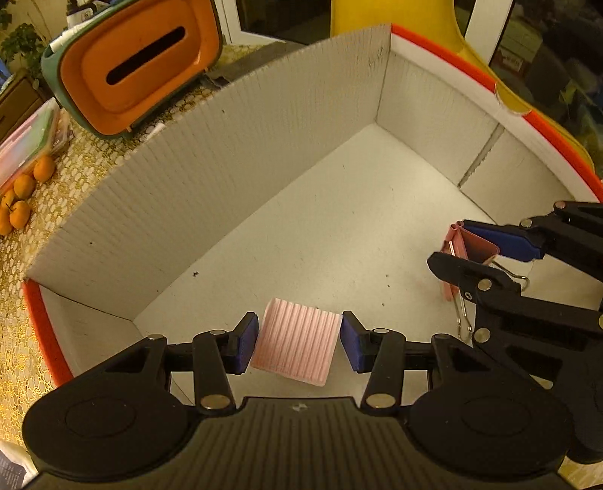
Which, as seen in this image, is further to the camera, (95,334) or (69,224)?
(95,334)

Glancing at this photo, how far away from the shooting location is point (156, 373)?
0.222 ft

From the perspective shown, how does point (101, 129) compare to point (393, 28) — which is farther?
point (101, 129)

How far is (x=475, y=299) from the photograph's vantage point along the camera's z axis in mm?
114

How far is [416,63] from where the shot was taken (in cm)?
15.8

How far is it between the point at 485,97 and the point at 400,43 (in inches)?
2.88

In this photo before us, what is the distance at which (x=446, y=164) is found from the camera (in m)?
0.209

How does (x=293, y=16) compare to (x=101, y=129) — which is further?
(x=293, y=16)

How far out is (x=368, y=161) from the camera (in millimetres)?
229

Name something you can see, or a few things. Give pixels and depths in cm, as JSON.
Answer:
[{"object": "orange-fronted tissue box", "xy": [132, 64], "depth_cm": 19.9}, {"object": "pink binder clip", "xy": [461, 249], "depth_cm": 14.3}, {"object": "white corrugated box", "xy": [233, 181], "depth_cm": 17.0}]

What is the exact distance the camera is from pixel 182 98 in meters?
0.285

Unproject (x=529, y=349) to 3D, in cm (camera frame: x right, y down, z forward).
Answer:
(8.1, 3.5, 6.9)

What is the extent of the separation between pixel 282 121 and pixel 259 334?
0.410ft

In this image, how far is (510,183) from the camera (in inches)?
6.41

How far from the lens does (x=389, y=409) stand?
0.187 ft

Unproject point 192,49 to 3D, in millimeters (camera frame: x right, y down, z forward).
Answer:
(-121, -230, 245)

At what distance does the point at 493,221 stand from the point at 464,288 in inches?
4.80

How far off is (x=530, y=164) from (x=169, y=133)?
22.0 centimetres
